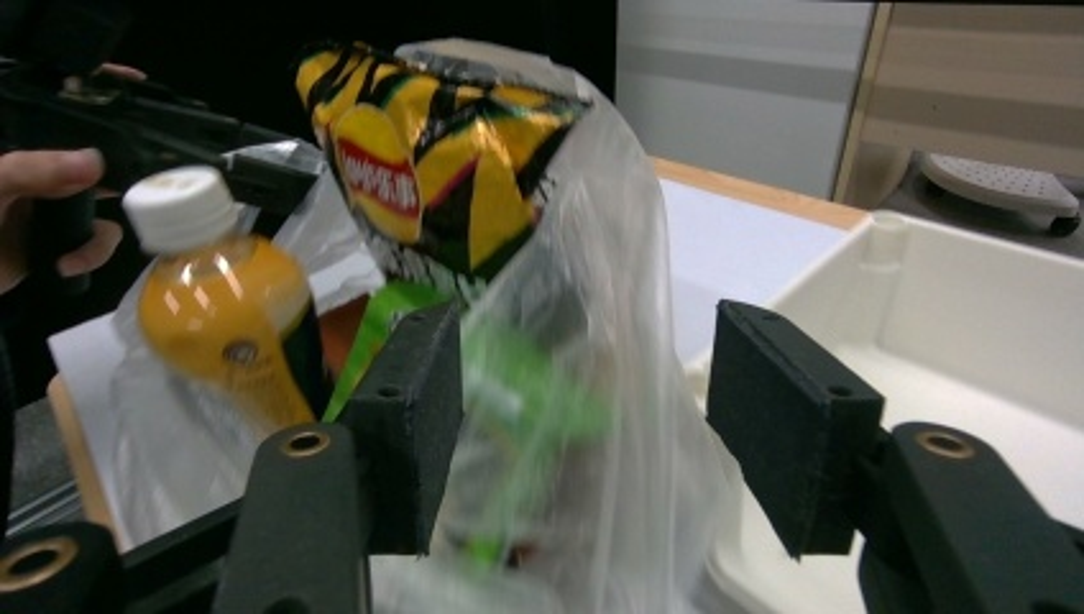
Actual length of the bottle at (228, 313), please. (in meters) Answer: 0.095 m
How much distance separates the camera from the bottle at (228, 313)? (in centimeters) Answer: 19.1 cm
